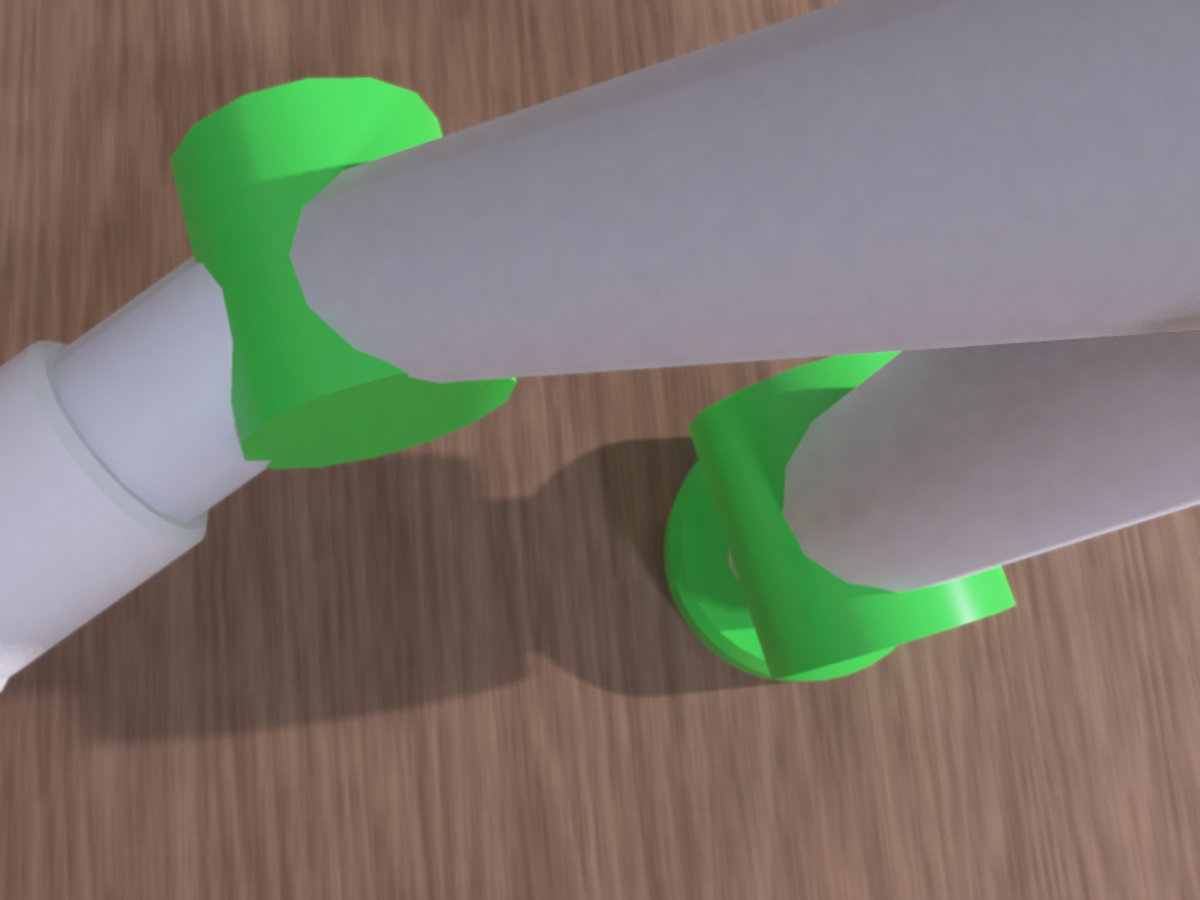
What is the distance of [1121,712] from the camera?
1.415ft

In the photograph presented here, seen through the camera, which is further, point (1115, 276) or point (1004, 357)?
point (1004, 357)

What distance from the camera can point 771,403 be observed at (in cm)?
31.9

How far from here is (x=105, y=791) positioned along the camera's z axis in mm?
422

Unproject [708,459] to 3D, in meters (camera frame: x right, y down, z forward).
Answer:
(0.032, 0.003, 0.340)

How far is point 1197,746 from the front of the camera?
429 millimetres

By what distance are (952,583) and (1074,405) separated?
12.7cm

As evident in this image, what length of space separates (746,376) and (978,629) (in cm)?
12.9

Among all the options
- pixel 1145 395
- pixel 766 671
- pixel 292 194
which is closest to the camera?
pixel 1145 395

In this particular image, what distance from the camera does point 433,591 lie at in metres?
0.438

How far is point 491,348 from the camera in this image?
238mm

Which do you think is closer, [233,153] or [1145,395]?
[1145,395]

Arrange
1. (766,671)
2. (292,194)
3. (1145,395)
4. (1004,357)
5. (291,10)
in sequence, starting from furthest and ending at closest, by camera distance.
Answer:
1. (291,10)
2. (766,671)
3. (292,194)
4. (1004,357)
5. (1145,395)

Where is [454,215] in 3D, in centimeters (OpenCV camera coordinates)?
(-2.8, -4.5, 22.5)

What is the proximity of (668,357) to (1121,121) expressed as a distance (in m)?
0.095

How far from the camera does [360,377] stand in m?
0.268

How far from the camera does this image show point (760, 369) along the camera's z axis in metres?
0.457

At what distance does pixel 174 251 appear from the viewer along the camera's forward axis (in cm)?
46.4

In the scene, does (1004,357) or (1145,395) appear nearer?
(1145,395)

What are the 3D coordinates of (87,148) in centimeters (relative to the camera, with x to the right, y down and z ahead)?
(-20.8, -12.2, 47.3)

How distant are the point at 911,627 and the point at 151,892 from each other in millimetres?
288

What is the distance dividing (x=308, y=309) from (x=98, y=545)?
81 millimetres
